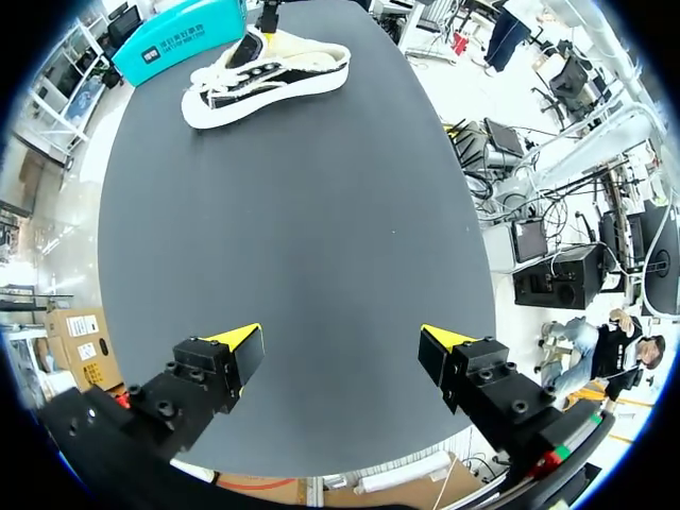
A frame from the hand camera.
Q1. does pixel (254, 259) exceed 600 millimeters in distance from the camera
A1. no

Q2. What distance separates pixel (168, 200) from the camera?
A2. approx. 267 millimeters

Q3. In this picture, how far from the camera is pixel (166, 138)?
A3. approx. 277 millimeters

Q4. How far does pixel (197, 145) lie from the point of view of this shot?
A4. approx. 280 millimeters

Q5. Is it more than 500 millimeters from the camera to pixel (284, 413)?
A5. no

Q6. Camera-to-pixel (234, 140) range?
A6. approx. 285 millimeters

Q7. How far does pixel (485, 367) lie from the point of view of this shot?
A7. approx. 64 millimeters

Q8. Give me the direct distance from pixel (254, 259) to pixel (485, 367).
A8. approx. 267 millimeters

